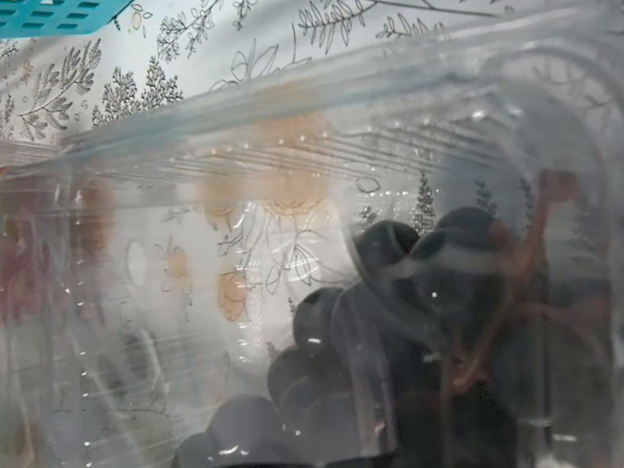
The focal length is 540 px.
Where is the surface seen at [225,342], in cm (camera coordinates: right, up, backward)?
(-3.1, -3.9, -21.6)

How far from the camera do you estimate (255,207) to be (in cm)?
19.9

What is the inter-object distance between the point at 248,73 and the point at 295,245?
62 millimetres

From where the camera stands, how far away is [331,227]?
6.73 inches

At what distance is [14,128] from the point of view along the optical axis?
0.367 m

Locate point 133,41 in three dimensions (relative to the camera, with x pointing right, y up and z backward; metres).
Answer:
(-0.078, 0.081, -0.259)

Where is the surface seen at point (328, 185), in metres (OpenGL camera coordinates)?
(0.007, 0.014, -0.171)

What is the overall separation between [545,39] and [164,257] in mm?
177

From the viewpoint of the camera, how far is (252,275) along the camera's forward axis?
0.663 ft

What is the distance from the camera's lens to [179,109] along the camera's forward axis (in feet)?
0.763

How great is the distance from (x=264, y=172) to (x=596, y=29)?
117 mm

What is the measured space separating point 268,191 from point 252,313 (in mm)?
43

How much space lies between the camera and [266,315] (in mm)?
197

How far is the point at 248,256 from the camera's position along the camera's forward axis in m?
0.202

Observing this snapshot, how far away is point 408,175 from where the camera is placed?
0.149m

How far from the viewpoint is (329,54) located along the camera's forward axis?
170mm
